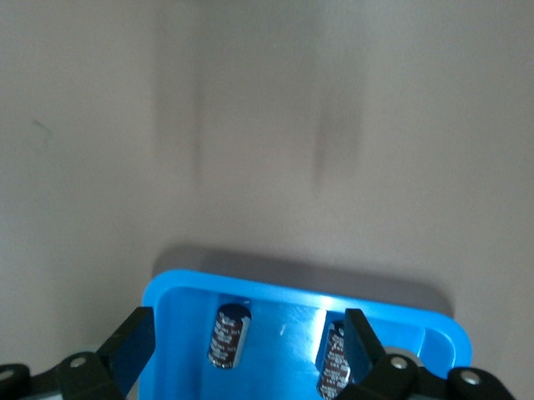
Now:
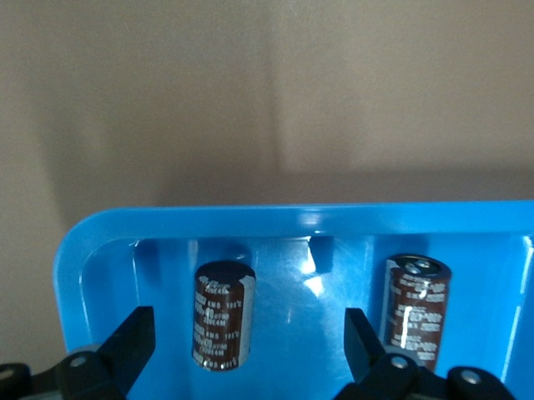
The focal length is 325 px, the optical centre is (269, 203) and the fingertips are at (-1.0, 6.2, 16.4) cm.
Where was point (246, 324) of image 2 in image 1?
[241, 344]
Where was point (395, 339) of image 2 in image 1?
[326, 372]
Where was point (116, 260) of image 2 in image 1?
[174, 294]
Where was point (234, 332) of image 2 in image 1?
[233, 347]
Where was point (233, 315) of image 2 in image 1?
[234, 338]
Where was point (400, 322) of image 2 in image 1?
[329, 361]
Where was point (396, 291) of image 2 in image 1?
[329, 343]
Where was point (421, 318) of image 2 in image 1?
[341, 362]
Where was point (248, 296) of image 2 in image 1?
[244, 328]
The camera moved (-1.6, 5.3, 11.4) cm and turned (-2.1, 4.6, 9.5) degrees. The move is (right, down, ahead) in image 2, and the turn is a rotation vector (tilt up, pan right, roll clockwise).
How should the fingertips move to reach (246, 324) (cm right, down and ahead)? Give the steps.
Match in image 1: (241, 344)
Lens distortion: small
Corrected for the turn = (241, 344) rotated by (2.1, -4.6, -9.5) degrees = (238, 336)
Parallax in y = 336 - 324 = 12 px
Pixels from centre = 336 - 203 = 133 px
Depth = (focal length · move down - pixels from centre · move ahead) / parallax = (325 · 5.3 - 133 · 11.4) / 12 = (1722.5 - 1516.2) / 12 = 206.3 / 12 = 17.2 cm
Right of the camera = (x - centre x) · depth / focal length = (246 - 269) · 17.2 / 325 = -1.2 cm
Down from the camera = (y - centre y) · depth / focal length = (324 - 203) · 17.2 / 325 = 6.4 cm
Offset = (right, down, depth) - fingertips = (-1.2, 6.4, 17.2) - (-1.0, 6.2, 16.4) = (-0.2, 0.2, 0.8) cm
Between the fingers? yes
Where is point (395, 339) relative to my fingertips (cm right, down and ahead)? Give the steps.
Match in image 1: (326, 372)
Lens distortion: small
Corrected for the turn = (326, 372) rotated by (2.1, -4.6, -9.5) degrees = (324, 346)
Parallax in x = 324 - 395 = -71 px
Pixels from centre = 324 - 269 = 55 px
Depth = (focal length · move right - pixels from centre · move ahead) / parallax = (325 · (-1.6) - 55 · 11.4) / (-71) = (-520 - 627) / (-71) = -1147 / (-71) = 16.2 cm
Right of the camera ≈ 6.4 cm
Down from the camera ≈ 6.9 cm
Offset = (right, down, depth) - fingertips = (6.4, 6.9, 16.2) - (-1.0, 6.2, 16.4) = (7.4, 0.7, -0.2) cm
Between the fingers? no
